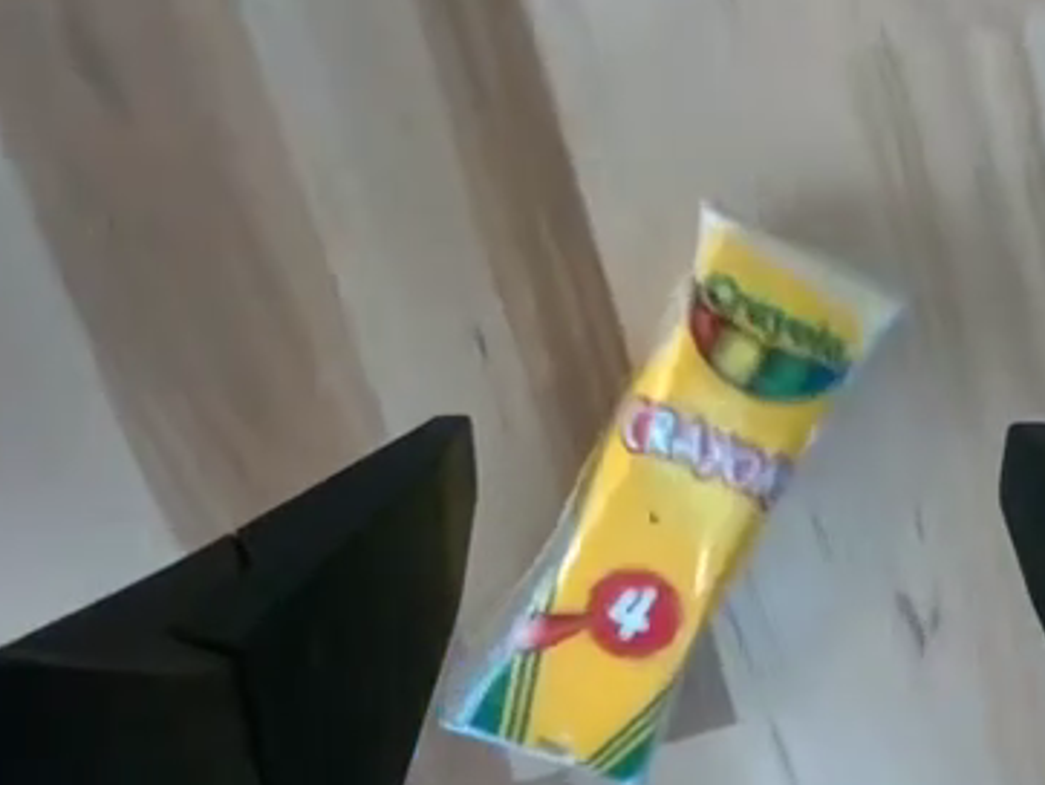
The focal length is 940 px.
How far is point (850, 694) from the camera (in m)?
0.178
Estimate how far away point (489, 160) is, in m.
0.156
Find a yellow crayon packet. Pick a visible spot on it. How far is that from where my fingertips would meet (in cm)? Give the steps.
Where the fingertips would meet: at (742, 481), depth ≈ 11.0 cm
Yellow crayon packet: at (665, 497), depth ≈ 14.2 cm
Forward = object depth - fingertip depth = 14.2 - 11.0 = 3.2 cm
Right of the fingertips ≈ -0.9 cm
Down from the fingertips ≈ 0.8 cm
Distance = sqrt(forward^2 + right^2 + down^2) = sqrt(3.2^2 + (-0.9)^2 + 0.8^2) = 3.4 cm
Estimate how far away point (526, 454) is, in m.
0.166
